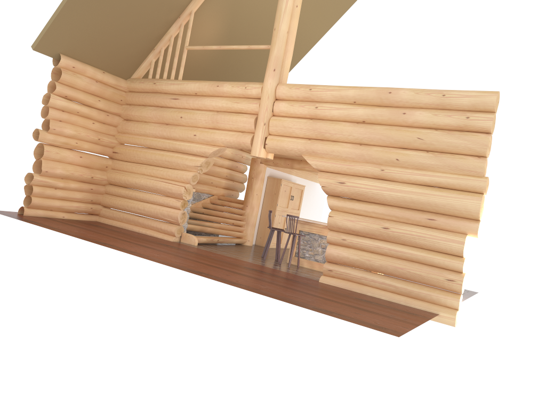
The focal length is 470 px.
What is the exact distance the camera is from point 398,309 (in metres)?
8.94

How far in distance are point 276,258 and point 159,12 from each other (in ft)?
24.9

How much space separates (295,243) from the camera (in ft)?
42.2

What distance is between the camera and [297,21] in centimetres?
1210

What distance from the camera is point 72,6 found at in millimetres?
11675

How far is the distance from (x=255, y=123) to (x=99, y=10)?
4986 mm

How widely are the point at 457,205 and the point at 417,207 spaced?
796 mm

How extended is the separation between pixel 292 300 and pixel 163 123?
307 inches

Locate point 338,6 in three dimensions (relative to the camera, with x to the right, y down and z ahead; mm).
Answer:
(2394, -7220, 17189)

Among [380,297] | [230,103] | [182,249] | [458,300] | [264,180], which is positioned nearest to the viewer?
[458,300]

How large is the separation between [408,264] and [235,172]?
8618 mm

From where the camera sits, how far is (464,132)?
9.49 m

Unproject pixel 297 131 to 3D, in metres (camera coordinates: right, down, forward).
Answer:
(0.58, -1.75, 11.29)

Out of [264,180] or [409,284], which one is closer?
[409,284]

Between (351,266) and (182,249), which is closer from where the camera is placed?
(351,266)

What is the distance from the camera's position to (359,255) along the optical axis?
10179 mm

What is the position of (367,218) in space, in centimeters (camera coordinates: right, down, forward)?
(205, 29, 1024)

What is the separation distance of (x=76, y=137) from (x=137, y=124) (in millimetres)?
1730

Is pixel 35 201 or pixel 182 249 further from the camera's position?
pixel 35 201

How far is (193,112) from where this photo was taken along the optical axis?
12.9 meters

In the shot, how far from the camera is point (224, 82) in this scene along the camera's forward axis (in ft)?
41.3

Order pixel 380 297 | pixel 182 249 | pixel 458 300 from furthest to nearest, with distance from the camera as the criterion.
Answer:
pixel 182 249
pixel 380 297
pixel 458 300

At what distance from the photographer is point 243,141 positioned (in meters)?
12.0
